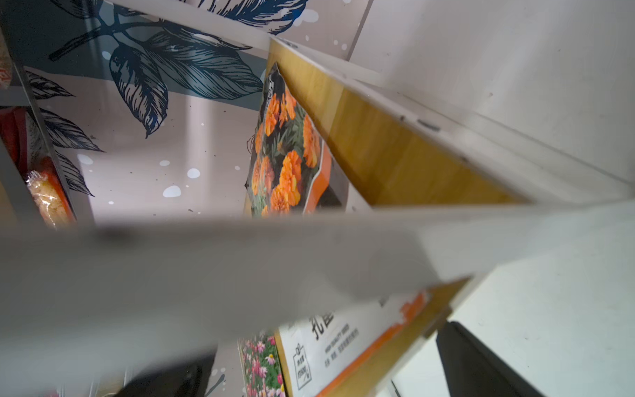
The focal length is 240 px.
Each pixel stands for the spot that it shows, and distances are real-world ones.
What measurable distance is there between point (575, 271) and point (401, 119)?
0.568 feet

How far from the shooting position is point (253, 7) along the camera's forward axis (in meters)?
0.337

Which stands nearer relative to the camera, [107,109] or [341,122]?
[341,122]

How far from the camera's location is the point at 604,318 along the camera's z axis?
13.9 cm

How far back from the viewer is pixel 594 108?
0.142 m

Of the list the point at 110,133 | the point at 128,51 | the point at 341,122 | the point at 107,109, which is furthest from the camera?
the point at 110,133

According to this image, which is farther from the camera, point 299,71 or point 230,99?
point 230,99

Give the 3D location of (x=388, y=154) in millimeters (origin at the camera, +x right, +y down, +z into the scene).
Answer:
(26, -15, 83)

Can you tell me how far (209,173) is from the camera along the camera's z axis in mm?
503

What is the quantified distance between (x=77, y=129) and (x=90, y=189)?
0.114 meters

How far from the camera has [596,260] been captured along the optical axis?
14.2 centimetres

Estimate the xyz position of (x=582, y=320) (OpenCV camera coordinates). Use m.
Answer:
(0.172, 0.074, 0.147)

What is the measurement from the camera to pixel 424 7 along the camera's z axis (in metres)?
0.249

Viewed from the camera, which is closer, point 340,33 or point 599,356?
point 599,356

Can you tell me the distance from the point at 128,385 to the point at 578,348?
242 mm

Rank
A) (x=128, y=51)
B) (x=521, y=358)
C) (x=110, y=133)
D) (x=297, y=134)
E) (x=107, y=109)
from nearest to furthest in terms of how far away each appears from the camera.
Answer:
(x=297, y=134)
(x=521, y=358)
(x=128, y=51)
(x=107, y=109)
(x=110, y=133)

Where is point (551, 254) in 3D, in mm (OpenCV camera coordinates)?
(165, 36, 160)

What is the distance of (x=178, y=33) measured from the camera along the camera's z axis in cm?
33.7

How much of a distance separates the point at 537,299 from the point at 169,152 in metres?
0.538

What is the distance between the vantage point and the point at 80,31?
309 millimetres

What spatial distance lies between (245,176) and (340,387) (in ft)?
1.583

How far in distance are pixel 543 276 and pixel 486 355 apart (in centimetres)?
14.8

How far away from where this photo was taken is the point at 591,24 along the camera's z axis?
0.144m
